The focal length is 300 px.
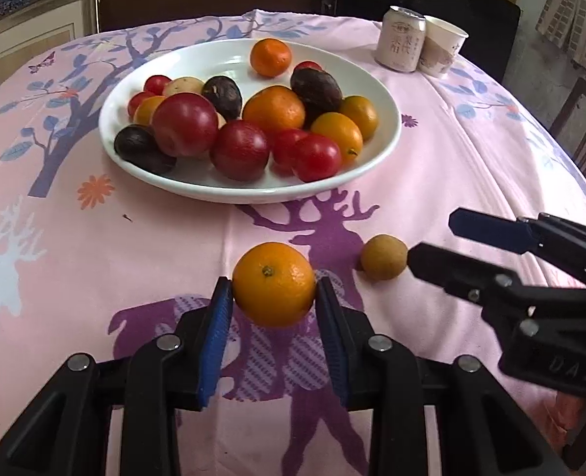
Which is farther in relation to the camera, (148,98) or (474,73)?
(474,73)

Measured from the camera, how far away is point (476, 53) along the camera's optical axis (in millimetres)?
990

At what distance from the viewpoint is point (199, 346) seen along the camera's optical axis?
0.254 feet

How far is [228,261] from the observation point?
17.2cm

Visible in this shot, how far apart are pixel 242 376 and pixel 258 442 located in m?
0.036

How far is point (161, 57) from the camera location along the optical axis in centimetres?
25.4

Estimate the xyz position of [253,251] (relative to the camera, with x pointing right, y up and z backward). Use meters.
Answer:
(-0.016, -0.005, -0.119)

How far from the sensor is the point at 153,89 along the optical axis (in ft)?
0.737

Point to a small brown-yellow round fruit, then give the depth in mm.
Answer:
(384, 257), 163 mm

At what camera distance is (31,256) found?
0.150 metres

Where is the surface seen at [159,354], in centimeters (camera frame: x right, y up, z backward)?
(-3.5, -3.2, -7.0)

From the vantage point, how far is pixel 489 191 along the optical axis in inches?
9.36

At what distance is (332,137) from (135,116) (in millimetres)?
147

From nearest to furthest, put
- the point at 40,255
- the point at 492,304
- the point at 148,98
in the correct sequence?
the point at 492,304, the point at 40,255, the point at 148,98

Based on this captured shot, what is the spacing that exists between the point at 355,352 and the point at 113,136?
0.210 metres

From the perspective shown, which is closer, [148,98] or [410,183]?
[148,98]

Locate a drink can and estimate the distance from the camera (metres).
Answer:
(403,39), 0.323 metres

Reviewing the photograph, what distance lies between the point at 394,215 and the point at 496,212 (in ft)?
0.360

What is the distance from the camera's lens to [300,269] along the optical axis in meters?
0.116

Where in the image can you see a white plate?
(380, 154)

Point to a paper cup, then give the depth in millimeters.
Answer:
(444, 46), 326 millimeters
